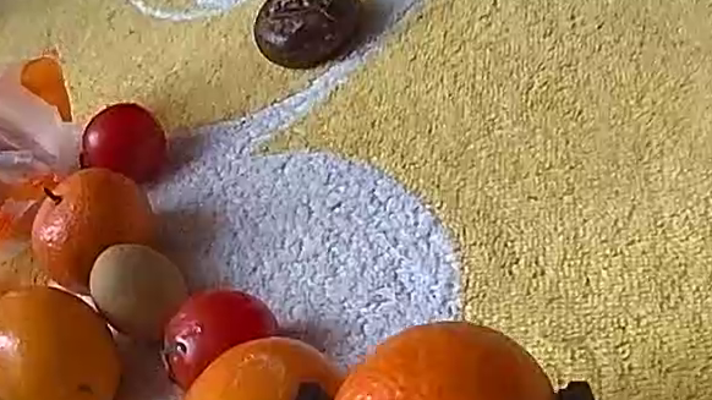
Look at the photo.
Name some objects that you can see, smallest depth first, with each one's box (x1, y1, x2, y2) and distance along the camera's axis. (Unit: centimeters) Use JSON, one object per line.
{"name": "red tomato", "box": [163, 289, 278, 389], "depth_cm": 17.0}
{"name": "brown round fruit", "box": [89, 243, 187, 345], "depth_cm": 18.9}
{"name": "red tomato", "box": [81, 103, 168, 181], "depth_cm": 24.4}

